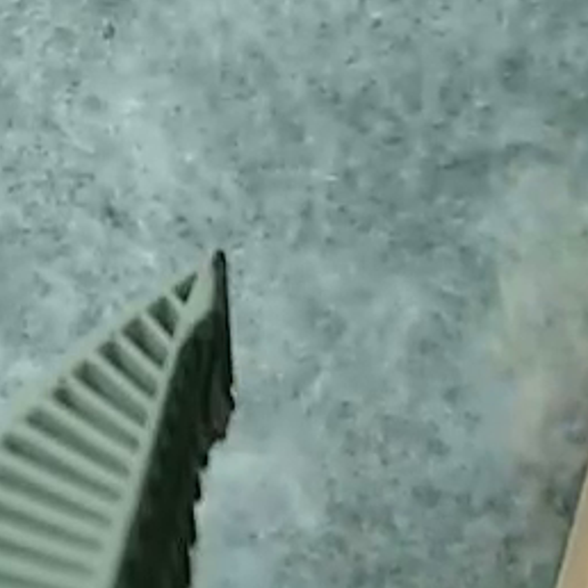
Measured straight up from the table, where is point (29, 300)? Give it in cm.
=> 0.0 centimetres
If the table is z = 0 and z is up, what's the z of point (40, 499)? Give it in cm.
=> 6.6 centimetres
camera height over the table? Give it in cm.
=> 14.9 centimetres
